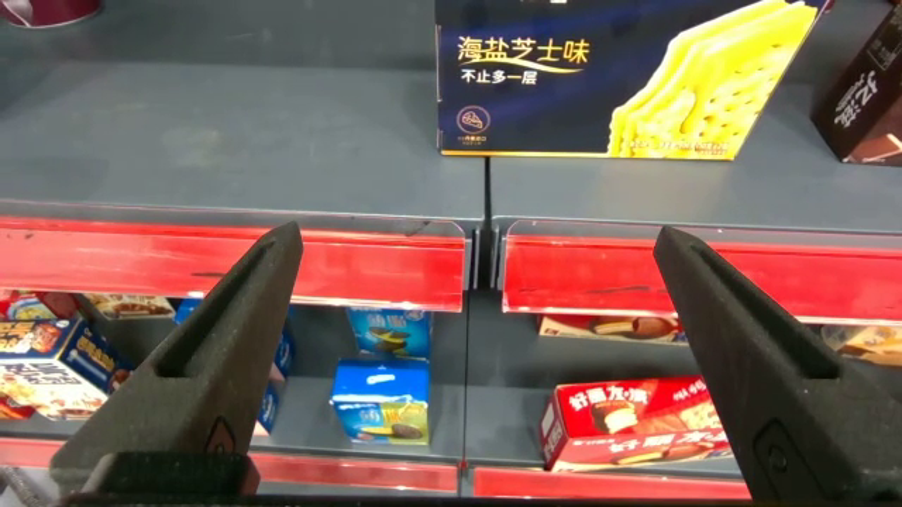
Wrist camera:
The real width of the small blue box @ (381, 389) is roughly 4 in.
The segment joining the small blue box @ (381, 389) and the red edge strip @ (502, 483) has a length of 8 in.
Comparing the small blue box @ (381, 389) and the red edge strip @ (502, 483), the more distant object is the red edge strip.
